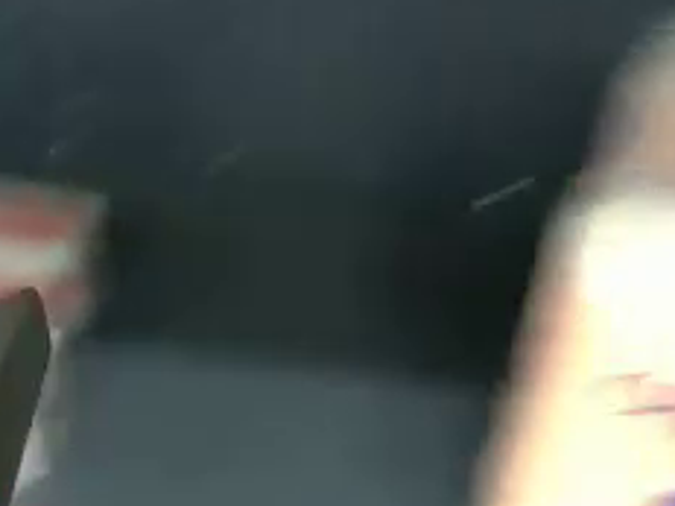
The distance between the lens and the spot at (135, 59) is 583 mm.
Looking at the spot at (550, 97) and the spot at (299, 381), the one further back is the spot at (550, 97).
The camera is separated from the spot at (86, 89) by 598 mm.
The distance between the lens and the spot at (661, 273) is 276 mm.
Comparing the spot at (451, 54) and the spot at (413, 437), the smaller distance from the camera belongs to the spot at (413, 437).
